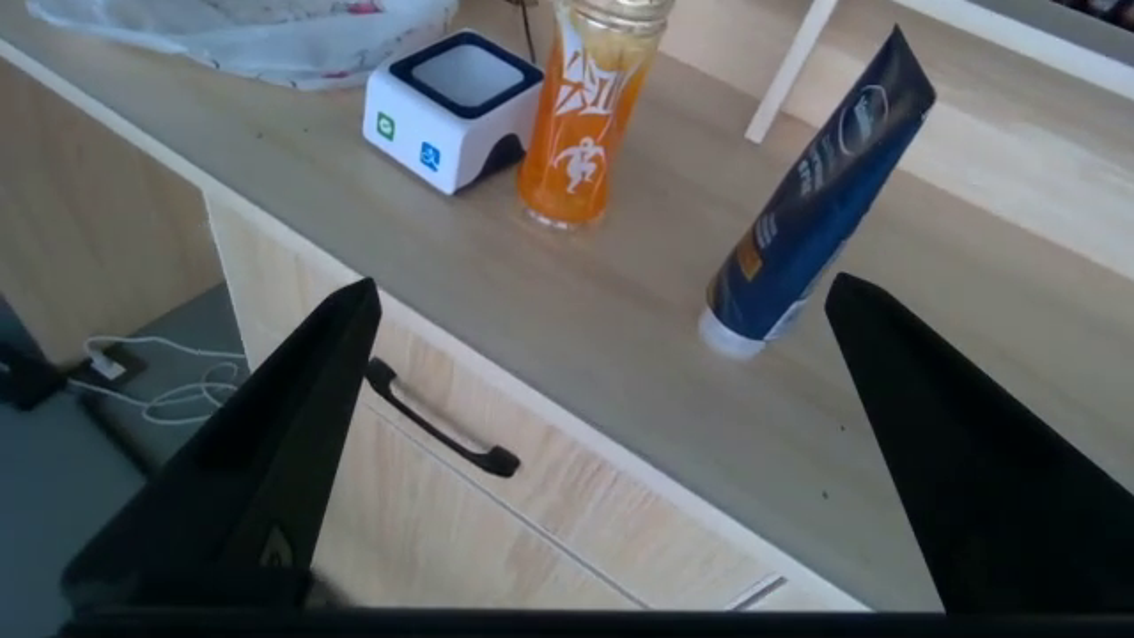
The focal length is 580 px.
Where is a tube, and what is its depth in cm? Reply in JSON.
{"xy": [819, 204], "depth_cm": 29.1}
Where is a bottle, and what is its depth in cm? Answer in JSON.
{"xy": [594, 107], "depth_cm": 35.3}
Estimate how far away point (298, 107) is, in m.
0.466
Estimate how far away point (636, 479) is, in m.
0.337
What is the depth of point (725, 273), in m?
0.364
